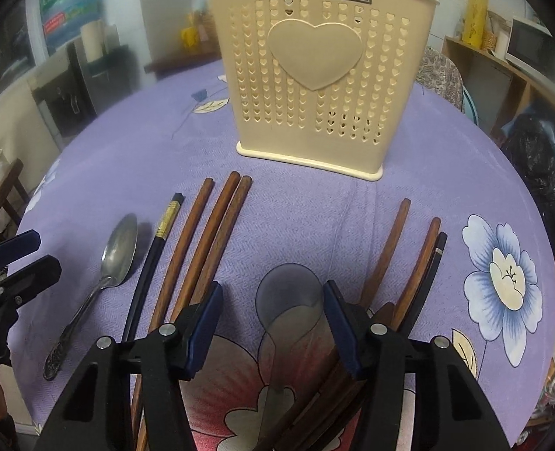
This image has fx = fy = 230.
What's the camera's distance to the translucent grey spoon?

4.7 in

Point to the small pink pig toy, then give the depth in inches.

not visible

